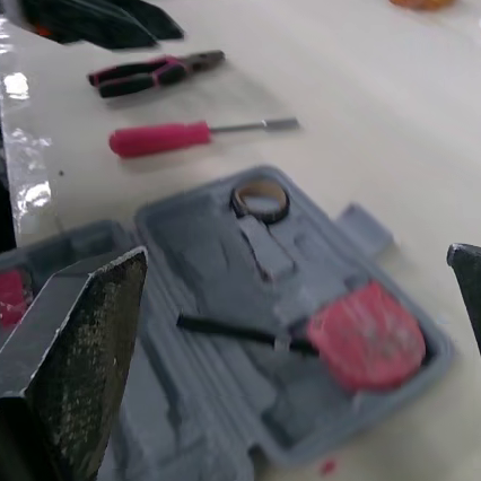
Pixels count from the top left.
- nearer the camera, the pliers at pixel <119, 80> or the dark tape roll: the dark tape roll
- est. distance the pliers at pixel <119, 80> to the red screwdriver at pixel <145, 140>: 12 cm
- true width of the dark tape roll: 4 cm
